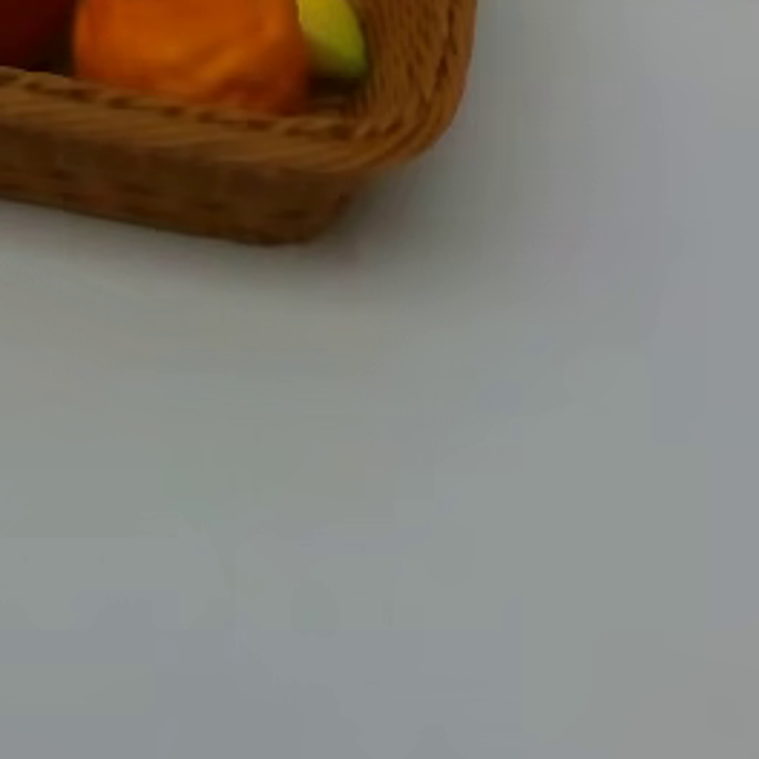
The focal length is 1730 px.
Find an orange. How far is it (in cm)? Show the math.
Position in the image: (191, 24)
Edges: (81, 4), (305, 38)
Span in the image = √((305 - 81)² + (38 - 4)²) = 227 px
Physical span ≈ 7.0 cm
Distance = focal length · physical span / span in the image = 1730 · 7.0 / 227 = 53.3 cm
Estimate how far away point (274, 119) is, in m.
0.500
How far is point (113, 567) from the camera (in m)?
0.470
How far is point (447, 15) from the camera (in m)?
0.536
